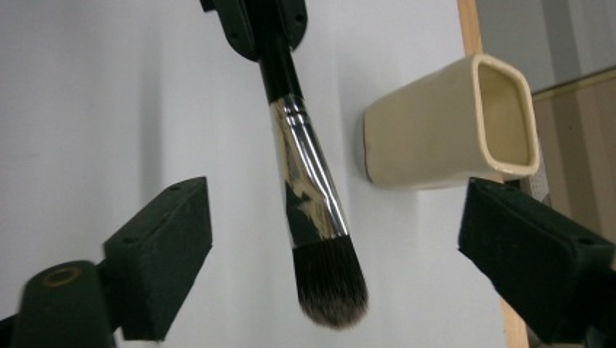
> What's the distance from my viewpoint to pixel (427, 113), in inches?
8.8 in.
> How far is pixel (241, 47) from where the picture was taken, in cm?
Maybe 11.2 cm.
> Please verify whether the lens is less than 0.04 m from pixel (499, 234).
no
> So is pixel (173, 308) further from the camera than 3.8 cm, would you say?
yes
